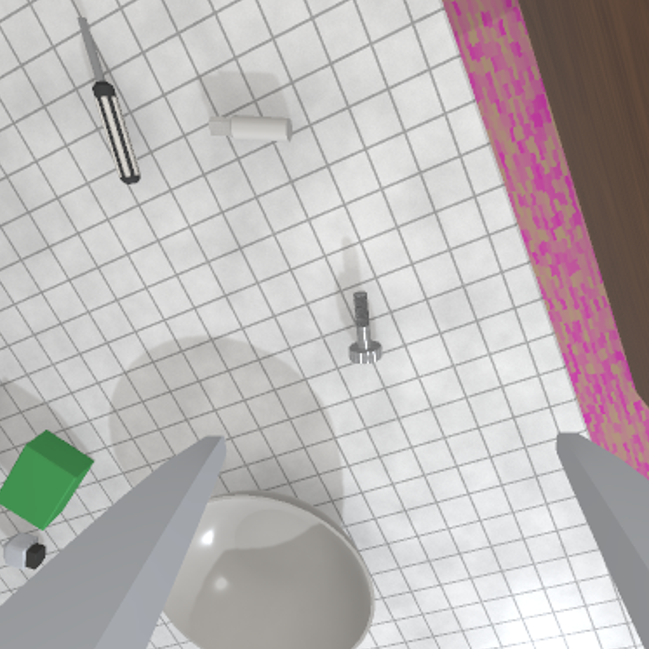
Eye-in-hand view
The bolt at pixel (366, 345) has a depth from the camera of 34.1 centimetres.
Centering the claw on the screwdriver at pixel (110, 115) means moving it 18.2 centimetres to the left and 9.3 centimetres up.
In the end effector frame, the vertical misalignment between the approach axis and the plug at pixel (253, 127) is 8.6 centimetres up.
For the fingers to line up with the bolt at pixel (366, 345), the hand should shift 1.5 centimetres to the left.
